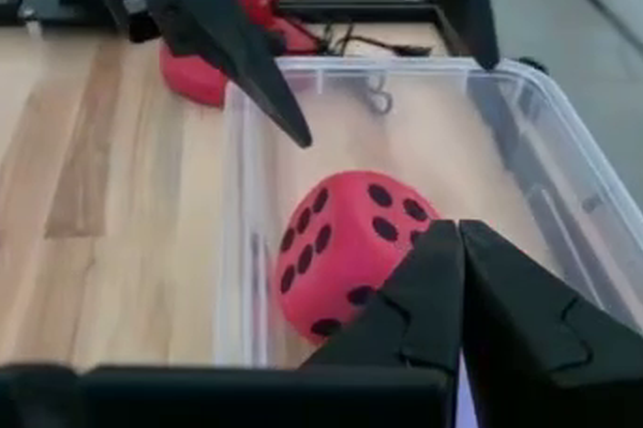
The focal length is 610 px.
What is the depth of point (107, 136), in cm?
49.9
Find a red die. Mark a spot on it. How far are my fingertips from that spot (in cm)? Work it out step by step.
Where the fingertips would meet: pixel (460, 243), depth ≈ 10.9 cm
Red die: pixel (343, 250), depth ≈ 31.7 cm
Forward = object depth − fingertip depth = 31.7 − 10.9 = 20.8 cm
Right of the fingertips ≈ -4.0 cm
Down from the fingertips ≈ 3.9 cm
Distance = √(forward² + right² + down²) = √(20.8² + (-4.0)² + 3.9²) = 21.5 cm
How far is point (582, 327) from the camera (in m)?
0.067
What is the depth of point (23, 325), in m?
0.363
